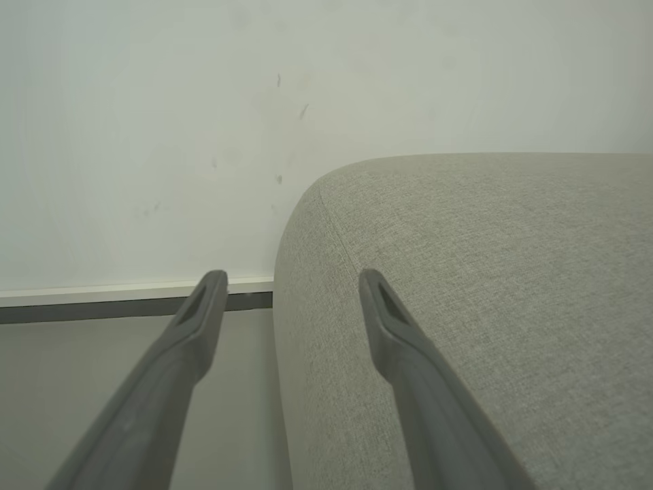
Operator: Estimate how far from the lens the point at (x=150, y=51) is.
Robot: 14.6 inches
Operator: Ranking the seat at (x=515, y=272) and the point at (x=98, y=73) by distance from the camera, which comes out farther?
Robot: the point at (x=98, y=73)
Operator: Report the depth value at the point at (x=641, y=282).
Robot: 6.3 inches
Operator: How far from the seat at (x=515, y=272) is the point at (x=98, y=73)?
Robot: 18.1 inches
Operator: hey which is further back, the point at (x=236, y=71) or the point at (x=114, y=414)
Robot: the point at (x=236, y=71)
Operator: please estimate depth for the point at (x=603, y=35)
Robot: 17.8 inches
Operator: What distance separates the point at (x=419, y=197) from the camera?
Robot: 9.7 inches
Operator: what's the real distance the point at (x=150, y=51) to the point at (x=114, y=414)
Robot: 17.0 inches
